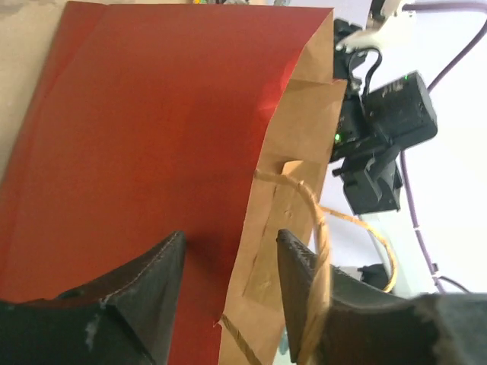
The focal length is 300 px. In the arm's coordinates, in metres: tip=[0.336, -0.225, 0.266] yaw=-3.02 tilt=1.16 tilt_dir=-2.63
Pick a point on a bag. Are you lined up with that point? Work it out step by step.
Bag: at (152, 114)
Where the gripper would land if lowered straight down: (136, 206)
Error right in the image: about 0.028 m
Error up in the image: about 0.047 m
Image right, in the arm's axes = (cos(yaw), sin(yaw)) = (cos(-3.02), sin(-3.02)) = (-0.993, -0.121)
Image up, in the arm's axes = (-sin(yaw), cos(yaw)) = (0.121, -0.993)
Move = error right * image right + error up * image up = 0.028 * (-0.993, -0.121) + 0.047 * (0.121, -0.993) = (-0.022, -0.050) m
Goal = tip + move = (0.336, -0.225) + (-0.022, -0.050) = (0.314, -0.275) m
Length of the move = sqrt((-0.022)^2 + (-0.050)^2) = 0.055 m
Lined up (within 0.02 m)? 0.055 >= 0.02, so no
